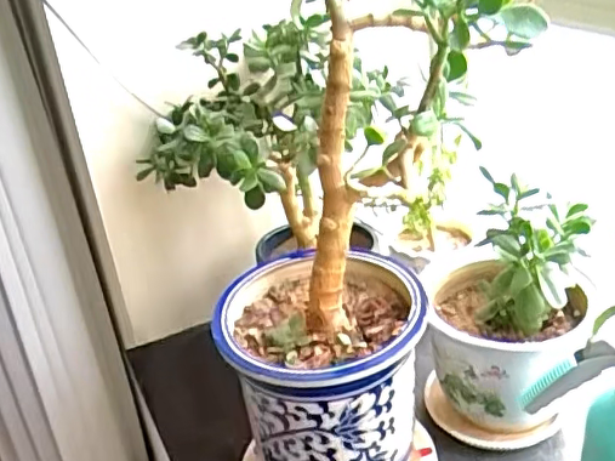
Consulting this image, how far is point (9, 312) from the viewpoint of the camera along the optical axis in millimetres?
1497

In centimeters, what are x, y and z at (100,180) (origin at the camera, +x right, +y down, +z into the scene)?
(-35.6, -8.7, 120.3)

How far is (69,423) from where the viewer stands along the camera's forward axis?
5.236 feet

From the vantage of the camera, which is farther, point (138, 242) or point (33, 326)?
point (33, 326)

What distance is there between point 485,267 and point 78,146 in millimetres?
695

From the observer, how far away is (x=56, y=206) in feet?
4.384

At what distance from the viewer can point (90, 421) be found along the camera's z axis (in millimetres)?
1594

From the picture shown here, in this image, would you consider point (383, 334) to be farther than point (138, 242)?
No

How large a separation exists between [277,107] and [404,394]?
0.486 m

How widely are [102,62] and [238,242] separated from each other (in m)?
0.411

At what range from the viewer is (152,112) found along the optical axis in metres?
1.109

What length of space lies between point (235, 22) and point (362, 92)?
200mm

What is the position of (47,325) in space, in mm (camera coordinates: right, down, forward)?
(-548, 202, 1486)

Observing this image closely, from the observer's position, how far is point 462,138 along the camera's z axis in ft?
3.865

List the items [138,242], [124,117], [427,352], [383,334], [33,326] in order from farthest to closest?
[33,326], [138,242], [427,352], [124,117], [383,334]

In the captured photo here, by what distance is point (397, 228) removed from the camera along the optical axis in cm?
126.1

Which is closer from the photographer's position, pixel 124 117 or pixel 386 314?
pixel 386 314

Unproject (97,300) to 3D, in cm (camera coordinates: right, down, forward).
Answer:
(-42.8, 14.3, 143.0)

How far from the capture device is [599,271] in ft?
2.919

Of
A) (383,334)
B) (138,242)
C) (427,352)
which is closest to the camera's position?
(383,334)

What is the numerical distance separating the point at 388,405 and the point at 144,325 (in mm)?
786

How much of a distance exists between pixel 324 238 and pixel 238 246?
1.843ft

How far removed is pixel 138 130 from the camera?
1.096 metres
